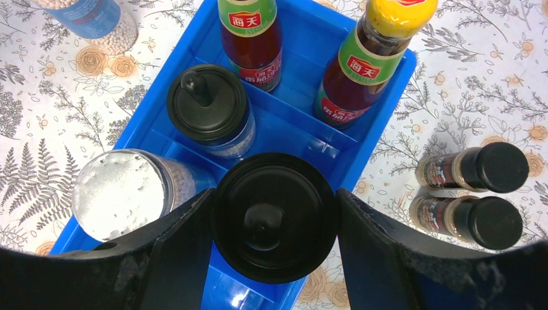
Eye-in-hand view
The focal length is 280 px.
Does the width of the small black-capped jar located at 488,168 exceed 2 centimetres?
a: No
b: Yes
b
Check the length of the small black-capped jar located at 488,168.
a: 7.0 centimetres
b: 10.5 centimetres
b
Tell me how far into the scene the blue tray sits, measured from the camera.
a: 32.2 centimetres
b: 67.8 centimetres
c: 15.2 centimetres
a
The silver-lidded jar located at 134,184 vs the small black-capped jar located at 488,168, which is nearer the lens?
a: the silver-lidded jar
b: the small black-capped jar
a
